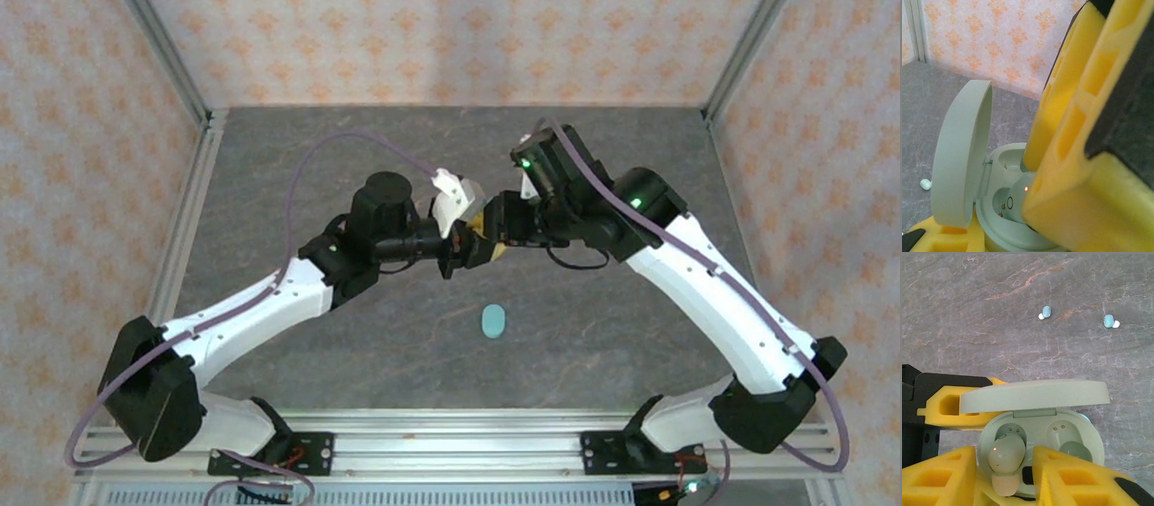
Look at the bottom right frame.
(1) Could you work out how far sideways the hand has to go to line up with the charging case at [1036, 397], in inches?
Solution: right: 0.4 in
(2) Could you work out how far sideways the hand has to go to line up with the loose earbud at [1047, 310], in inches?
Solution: right: 3.2 in
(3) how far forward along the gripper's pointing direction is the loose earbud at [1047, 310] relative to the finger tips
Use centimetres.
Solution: 33.4 cm
